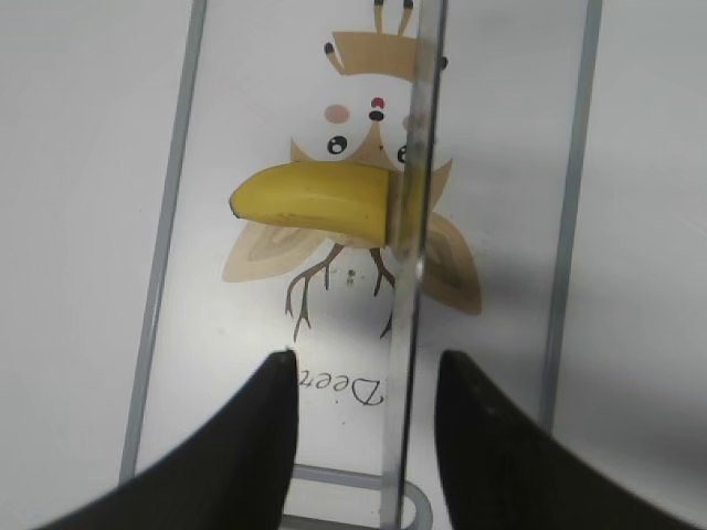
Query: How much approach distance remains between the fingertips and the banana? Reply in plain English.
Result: 15.0 centimeters more.
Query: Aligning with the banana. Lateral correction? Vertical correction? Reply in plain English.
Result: 1.0 centimeters left and 0.1 centimeters up should do it.
